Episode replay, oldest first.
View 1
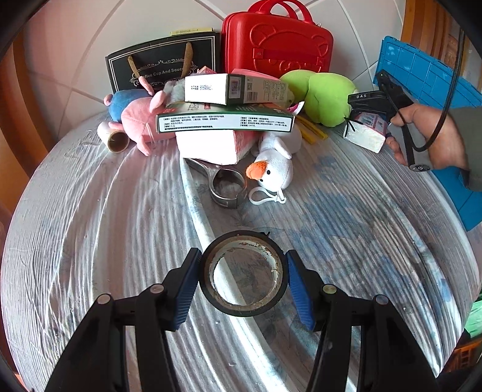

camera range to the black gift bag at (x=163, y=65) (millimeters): 343
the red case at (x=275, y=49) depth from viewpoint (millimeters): 342
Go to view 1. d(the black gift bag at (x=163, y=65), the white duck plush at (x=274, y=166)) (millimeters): 382
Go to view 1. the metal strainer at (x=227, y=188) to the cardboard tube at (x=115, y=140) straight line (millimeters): 234
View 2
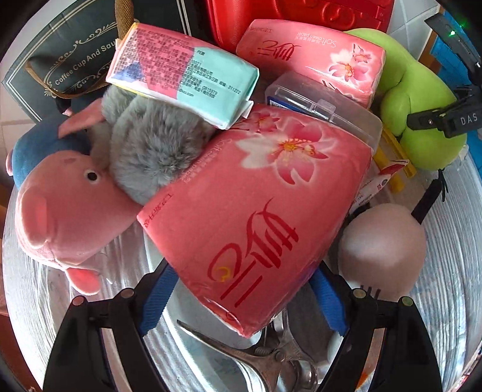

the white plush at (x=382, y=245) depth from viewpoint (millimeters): 79
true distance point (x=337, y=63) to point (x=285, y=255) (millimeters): 121
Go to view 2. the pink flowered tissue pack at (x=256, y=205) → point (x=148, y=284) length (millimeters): 63
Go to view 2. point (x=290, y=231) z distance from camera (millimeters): 77
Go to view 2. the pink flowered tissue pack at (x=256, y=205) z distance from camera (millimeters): 84
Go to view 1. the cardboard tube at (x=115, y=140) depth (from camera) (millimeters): 278
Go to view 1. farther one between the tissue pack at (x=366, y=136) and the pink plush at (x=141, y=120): tissue pack
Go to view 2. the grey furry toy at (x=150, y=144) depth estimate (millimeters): 95
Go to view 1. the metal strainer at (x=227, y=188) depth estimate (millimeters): 245
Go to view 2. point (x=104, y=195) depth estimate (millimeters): 102
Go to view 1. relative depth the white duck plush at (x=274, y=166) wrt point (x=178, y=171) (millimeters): -45
